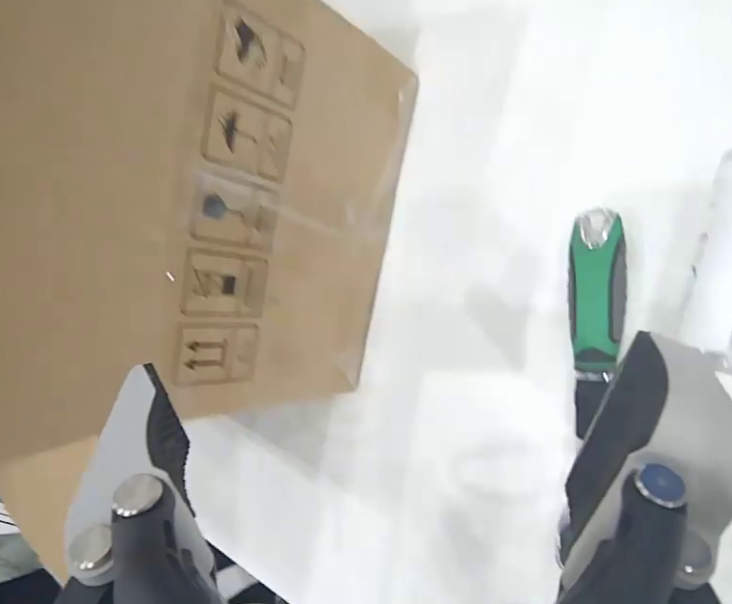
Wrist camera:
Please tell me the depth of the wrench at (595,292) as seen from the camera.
9.3 inches
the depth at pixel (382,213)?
13.8 inches
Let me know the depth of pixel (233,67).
9.5 inches
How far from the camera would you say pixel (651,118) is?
9.3 inches
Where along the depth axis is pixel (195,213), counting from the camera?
9.8 inches
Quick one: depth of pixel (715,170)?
8.6 inches
